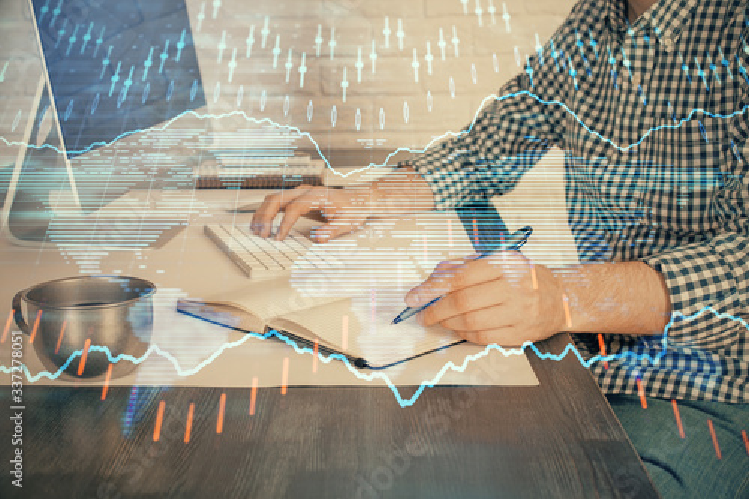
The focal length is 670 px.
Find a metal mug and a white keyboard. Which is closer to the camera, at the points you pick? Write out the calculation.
Metal mug: at (87, 321), depth ≈ 41.2 cm
White keyboard: at (258, 249), depth ≈ 59.6 cm
Compare the depths: 41.2 < 59.6
Answer: metal mug
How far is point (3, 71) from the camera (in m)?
0.645
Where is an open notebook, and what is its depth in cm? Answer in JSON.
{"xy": [324, 322], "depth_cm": 48.0}
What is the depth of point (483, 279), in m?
0.502
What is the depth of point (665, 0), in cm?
67.5
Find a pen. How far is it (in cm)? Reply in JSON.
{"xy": [502, 248], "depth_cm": 57.0}
